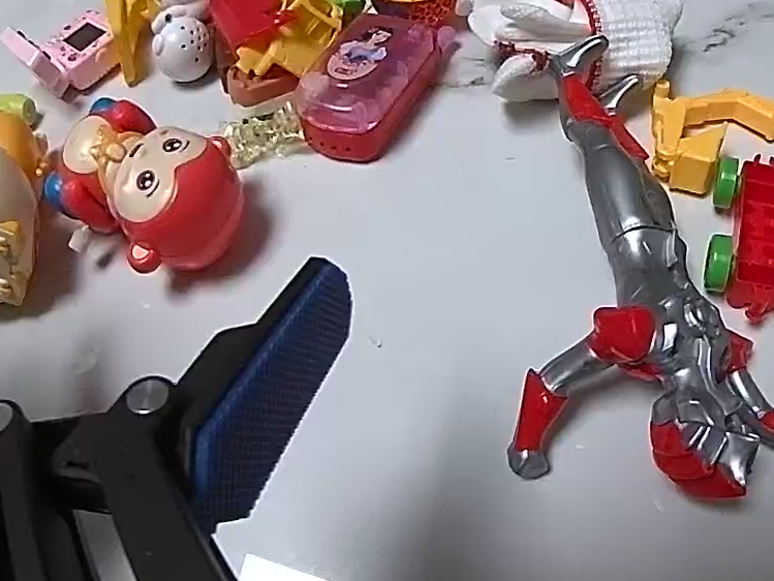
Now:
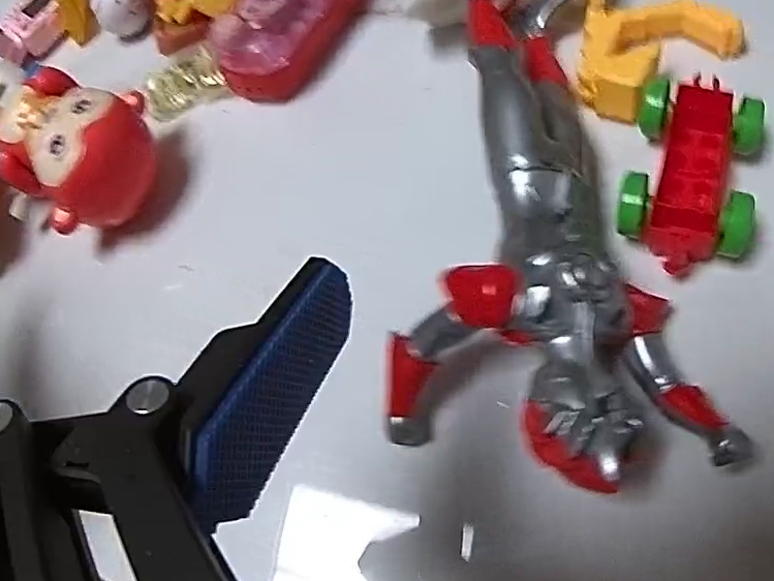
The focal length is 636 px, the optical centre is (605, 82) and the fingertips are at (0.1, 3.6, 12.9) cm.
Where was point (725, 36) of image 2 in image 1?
out of view
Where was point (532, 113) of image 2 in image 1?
[638, 181]
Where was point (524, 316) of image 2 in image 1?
[658, 350]
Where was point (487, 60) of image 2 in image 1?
[588, 134]
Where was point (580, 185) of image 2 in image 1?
[680, 244]
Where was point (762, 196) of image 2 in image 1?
out of view
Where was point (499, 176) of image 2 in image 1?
[611, 235]
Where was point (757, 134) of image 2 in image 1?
out of view
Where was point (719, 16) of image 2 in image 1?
[768, 104]
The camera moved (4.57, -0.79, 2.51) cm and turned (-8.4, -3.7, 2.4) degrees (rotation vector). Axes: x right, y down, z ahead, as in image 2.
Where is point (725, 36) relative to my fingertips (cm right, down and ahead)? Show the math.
Same point in image 1: out of view, so can't triangulate
Estimated depth ≈ 24.3 cm
Right of the camera = (x - centre x) · depth / focal length = (725 - 605) · 24.3 / 636 = 4.6 cm
Down from the camera = (y - centre y) · depth / focal length = (36 - 82) · 24.3 / 636 = -1.8 cm
Offset = (right, down, depth) - fingertips = (4.6, -1.8, 24.3) - (0.1, 3.6, 12.9) = (4.5, -5.4, 11.4) cm
Would closing now pinch that exact spot? no
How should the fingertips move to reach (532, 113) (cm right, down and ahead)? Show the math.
Same point in image 1: (638, 181)
Lens distortion: small
With the camera's turn undone = (638, 181) rotated by (8.4, 3.7, -2.4) degrees = (681, 85)
Disparity in x = 681 - 532 = 149 px
Pixels from centre = 681 - 605 = 76 px
Depth = (focal length · move right - pixels from centre · move ahead) / disparity = (636 · 4.57 - 76 · 2.51) / 149 = (2906.52 - 190.76) / 149 = 2715.76 / 149 = 18.2 cm
Right of the camera = (x - centre x) · depth / focal length = (532 - 605) · 18.2 / 636 = -2.1 cm
Down from the camera = (y - centre y) · depth / focal length = (113 - 82) · 18.2 / 636 = 0.9 cm
Offset = (right, down, depth) - fingertips = (-2.1, 0.9, 18.2) - (0.1, 3.6, 12.9) = (-2.2, -2.7, 5.3) cm
Would closing now pinch that exact spot? no
